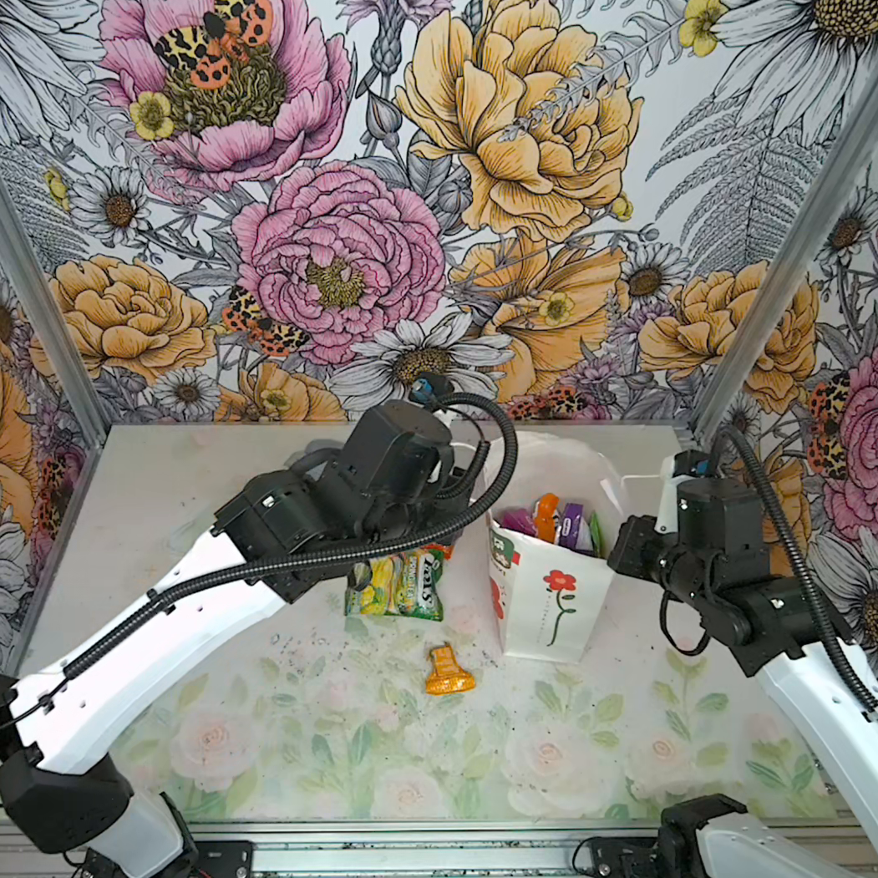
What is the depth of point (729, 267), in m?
1.030
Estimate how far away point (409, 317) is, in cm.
108.4
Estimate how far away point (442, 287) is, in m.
1.041
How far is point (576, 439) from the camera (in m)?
0.855
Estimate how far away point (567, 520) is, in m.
0.857
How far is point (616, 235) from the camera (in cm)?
98.4
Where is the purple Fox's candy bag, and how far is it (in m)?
(569, 522), 0.857 m
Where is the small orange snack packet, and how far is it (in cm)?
(447, 677), 90.0 cm
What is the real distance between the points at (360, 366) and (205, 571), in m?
0.801
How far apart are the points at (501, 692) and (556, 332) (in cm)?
61.7
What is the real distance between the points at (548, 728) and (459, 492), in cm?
51.9
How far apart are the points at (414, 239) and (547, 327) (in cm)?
28.8
